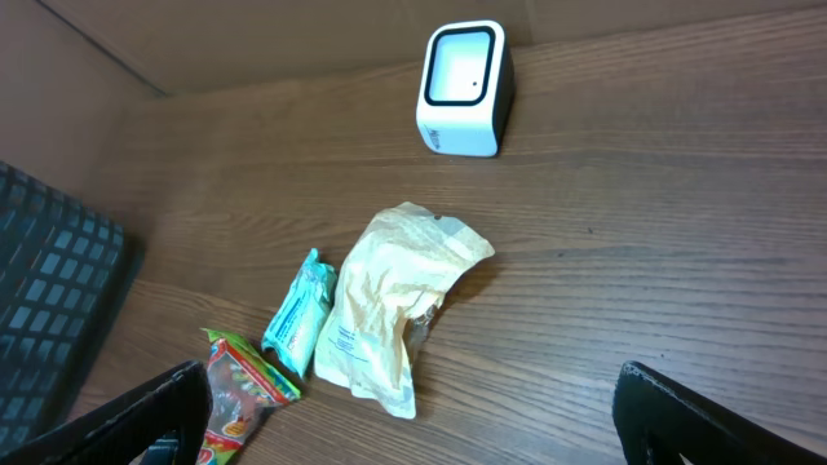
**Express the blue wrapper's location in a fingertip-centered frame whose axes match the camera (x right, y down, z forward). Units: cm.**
[-12.4, 7.1, 35.6]

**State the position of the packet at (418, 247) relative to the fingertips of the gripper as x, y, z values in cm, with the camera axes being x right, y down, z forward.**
[0.8, -1.9, 30.5]

